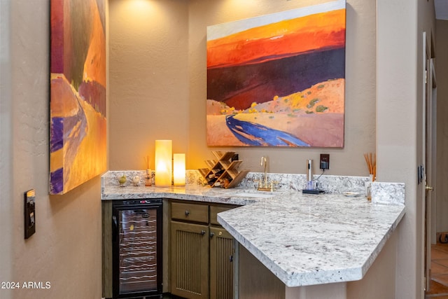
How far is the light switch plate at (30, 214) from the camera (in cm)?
111.3
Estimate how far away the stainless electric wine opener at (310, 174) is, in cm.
300.0
